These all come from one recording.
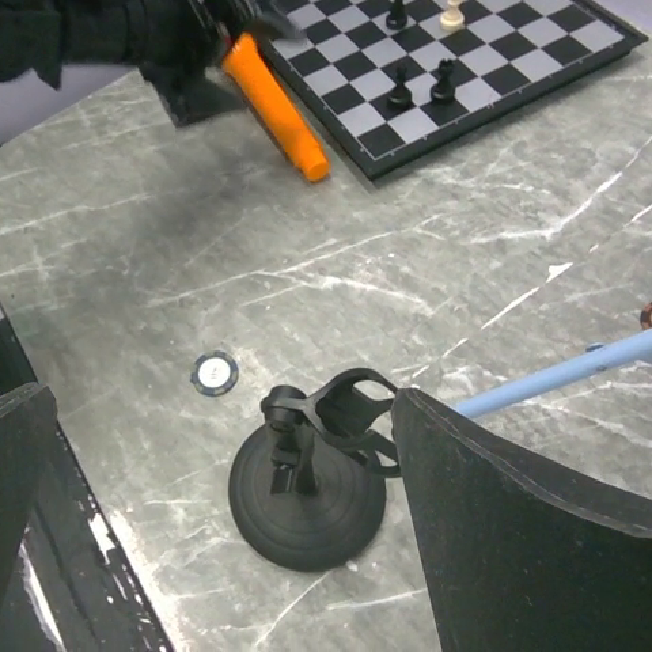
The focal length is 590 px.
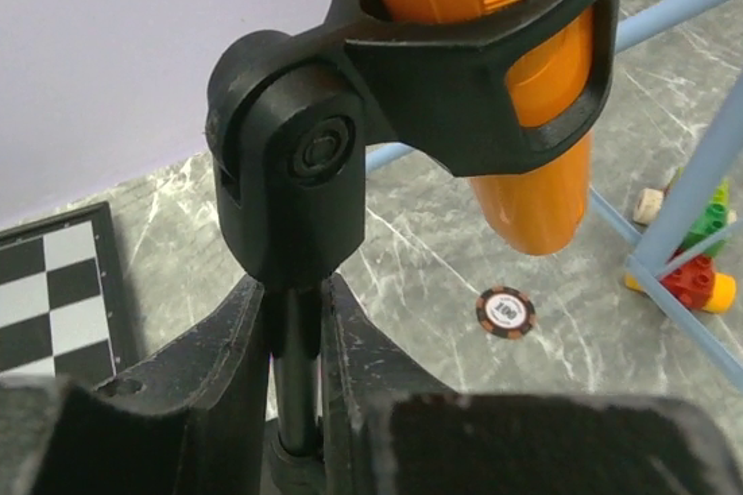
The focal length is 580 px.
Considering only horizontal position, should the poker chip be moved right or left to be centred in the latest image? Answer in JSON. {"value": "left"}
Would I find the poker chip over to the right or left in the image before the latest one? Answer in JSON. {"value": "left"}
